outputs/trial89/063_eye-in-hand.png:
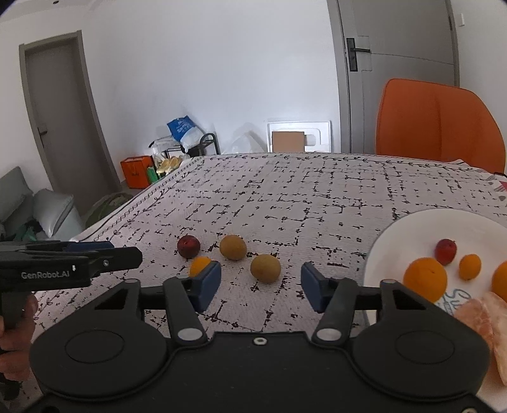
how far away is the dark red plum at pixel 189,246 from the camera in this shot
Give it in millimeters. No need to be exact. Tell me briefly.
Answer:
Looks like 245 mm.
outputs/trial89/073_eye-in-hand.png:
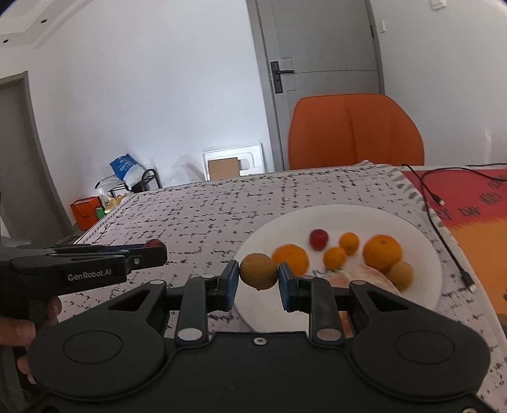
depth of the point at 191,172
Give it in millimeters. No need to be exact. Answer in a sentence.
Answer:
I'd say 1750 mm.
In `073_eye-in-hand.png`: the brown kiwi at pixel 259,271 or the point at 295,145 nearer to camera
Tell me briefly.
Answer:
Should be the brown kiwi at pixel 259,271.
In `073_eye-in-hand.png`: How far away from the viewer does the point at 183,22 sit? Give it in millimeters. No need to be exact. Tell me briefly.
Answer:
About 1282 mm.
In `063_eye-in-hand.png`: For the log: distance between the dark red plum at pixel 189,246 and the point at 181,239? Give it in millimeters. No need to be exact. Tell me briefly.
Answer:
Looks like 13 mm.
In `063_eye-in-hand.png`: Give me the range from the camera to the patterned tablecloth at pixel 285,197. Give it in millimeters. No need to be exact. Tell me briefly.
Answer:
Looks like 327 mm.
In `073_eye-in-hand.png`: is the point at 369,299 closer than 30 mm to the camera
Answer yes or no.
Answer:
No.
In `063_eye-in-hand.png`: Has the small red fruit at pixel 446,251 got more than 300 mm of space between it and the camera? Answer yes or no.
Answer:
No.
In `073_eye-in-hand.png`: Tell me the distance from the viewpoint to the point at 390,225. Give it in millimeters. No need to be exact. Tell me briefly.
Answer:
Looks like 245 mm.
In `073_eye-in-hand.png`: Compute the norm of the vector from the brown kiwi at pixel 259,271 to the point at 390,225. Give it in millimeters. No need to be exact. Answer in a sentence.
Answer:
That's roughly 196 mm.
